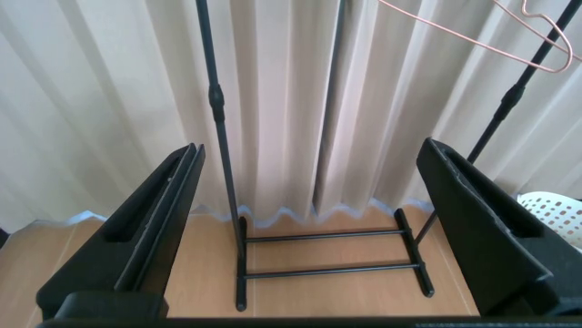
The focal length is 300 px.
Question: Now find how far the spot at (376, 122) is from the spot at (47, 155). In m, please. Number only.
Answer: 1.18

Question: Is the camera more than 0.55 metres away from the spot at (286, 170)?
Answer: yes

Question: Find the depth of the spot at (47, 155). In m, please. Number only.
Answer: 1.07

